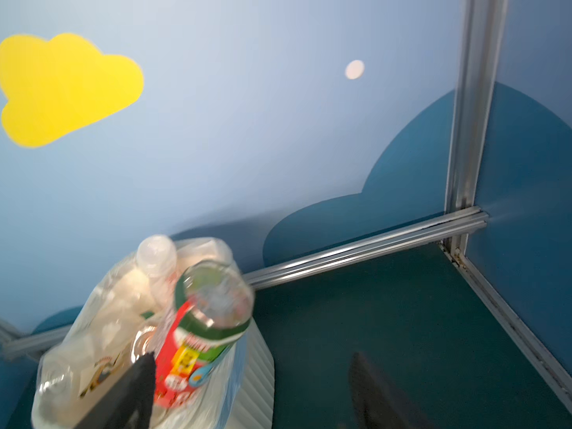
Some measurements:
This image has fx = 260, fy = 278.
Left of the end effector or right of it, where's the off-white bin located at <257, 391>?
right
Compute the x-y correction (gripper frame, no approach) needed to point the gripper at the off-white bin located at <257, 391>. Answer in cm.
right 1.8 cm and down 32.2 cm
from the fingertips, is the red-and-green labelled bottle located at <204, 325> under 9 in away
yes
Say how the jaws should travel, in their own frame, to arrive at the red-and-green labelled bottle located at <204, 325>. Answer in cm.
left 2.9 cm, down 6.1 cm and forward 7.3 cm
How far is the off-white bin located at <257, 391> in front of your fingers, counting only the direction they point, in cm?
18.9 cm
